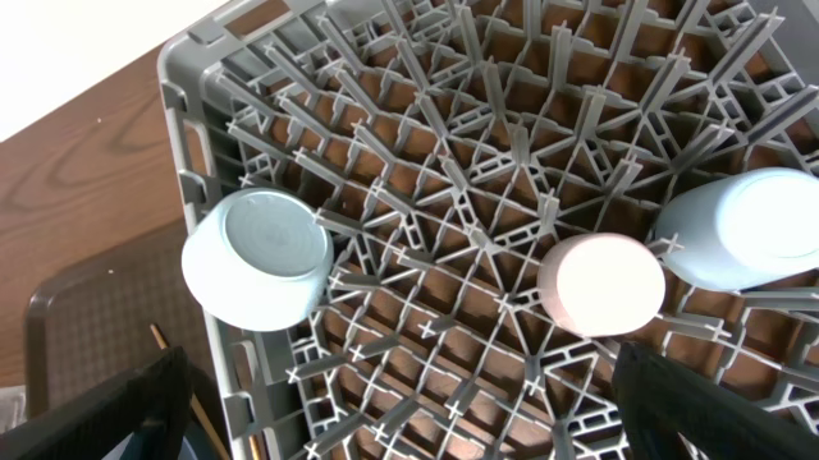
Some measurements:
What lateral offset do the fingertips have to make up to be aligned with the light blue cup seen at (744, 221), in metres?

right: 0.180 metres

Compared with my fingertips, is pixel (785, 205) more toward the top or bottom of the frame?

top

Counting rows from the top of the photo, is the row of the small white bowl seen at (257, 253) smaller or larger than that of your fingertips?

smaller

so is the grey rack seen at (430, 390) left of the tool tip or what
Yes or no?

no

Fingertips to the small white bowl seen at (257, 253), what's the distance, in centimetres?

~22.8 centimetres

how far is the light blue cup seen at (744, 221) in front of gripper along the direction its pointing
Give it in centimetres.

~13.1 centimetres

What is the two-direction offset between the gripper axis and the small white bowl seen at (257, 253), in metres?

left: 0.107 metres; down: 0.069 metres

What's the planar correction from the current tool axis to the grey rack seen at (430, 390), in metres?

right: 0.020 metres; down: 0.203 metres

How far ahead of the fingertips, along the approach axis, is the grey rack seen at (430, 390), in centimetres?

~19.4 centimetres

